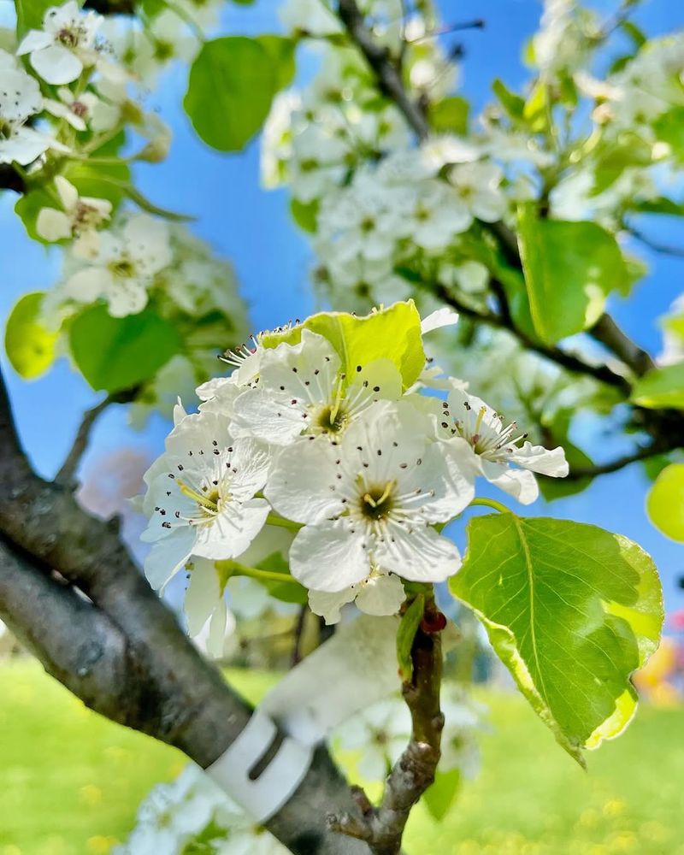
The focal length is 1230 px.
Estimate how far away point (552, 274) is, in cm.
24.8
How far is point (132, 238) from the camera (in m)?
0.244
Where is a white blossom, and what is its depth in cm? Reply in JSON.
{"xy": [371, 500], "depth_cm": 15.2}
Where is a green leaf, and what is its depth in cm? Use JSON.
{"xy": [564, 617], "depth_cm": 15.5}
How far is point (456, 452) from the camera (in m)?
0.150
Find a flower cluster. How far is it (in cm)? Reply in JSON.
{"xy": [331, 464], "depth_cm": 15.0}
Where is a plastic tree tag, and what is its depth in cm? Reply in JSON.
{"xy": [337, 680], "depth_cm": 18.8}
